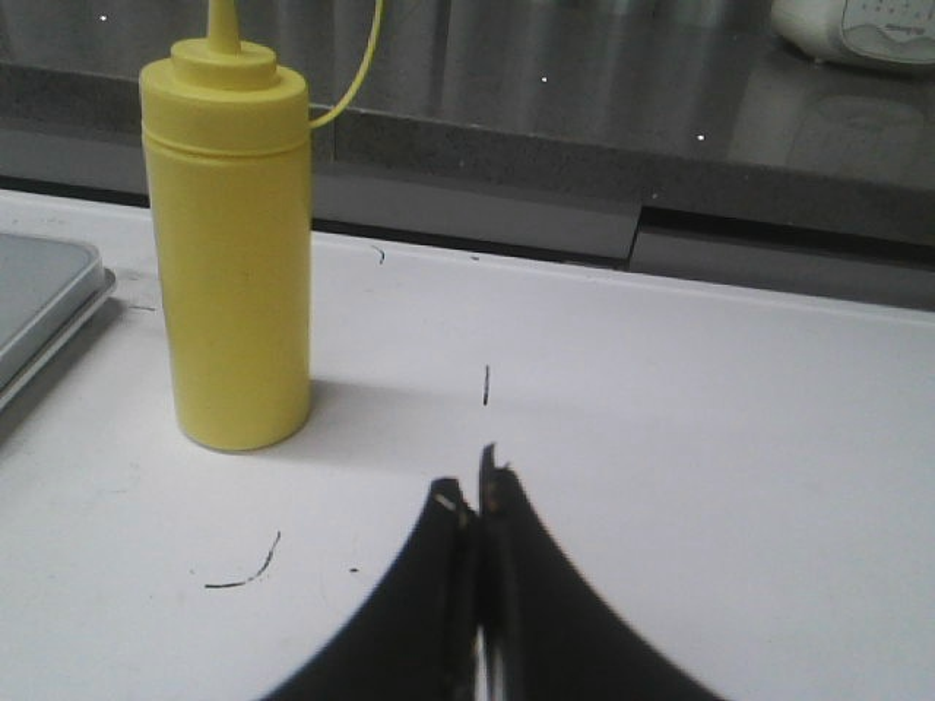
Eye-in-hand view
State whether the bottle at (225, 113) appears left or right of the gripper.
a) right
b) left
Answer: b) left
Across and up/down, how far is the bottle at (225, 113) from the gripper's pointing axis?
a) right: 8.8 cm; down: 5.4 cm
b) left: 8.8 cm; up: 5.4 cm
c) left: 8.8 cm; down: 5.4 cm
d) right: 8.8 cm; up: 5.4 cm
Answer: b) left: 8.8 cm; up: 5.4 cm
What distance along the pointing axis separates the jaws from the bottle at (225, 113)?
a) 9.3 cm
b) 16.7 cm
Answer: b) 16.7 cm
